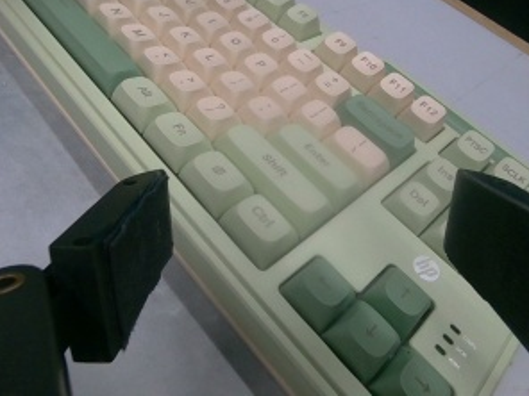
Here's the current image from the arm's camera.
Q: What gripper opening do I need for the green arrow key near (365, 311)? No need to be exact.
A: 17 millimetres
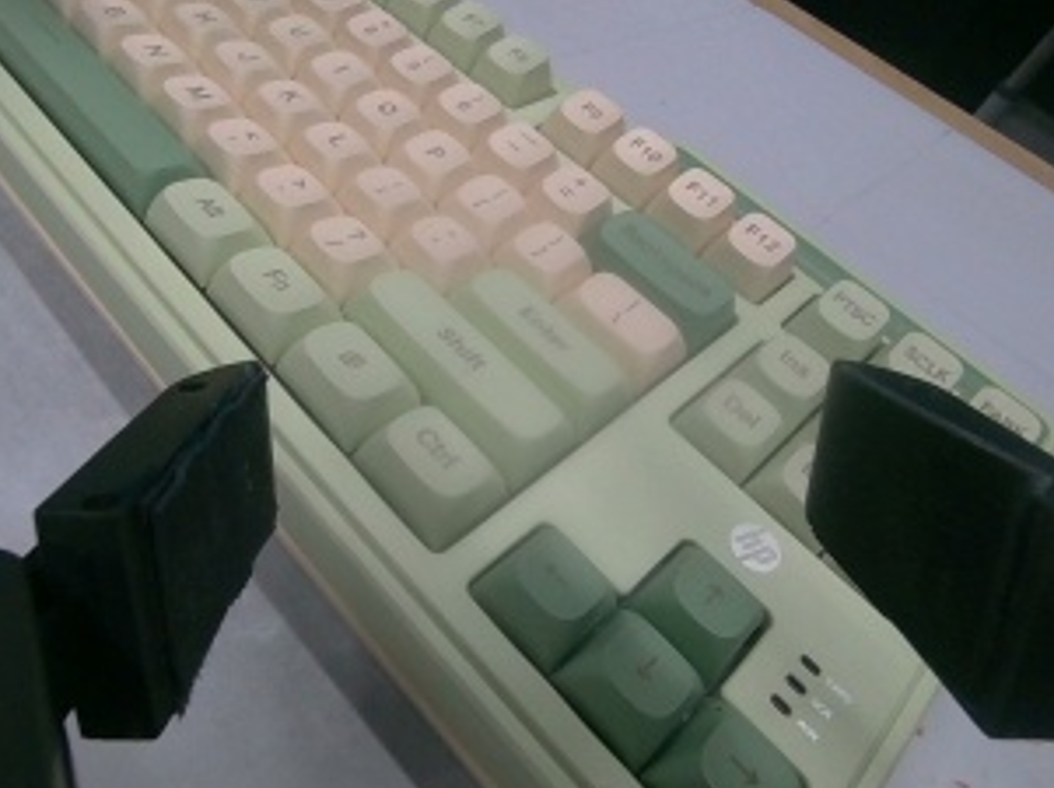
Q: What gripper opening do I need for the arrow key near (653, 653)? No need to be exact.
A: 17 millimetres
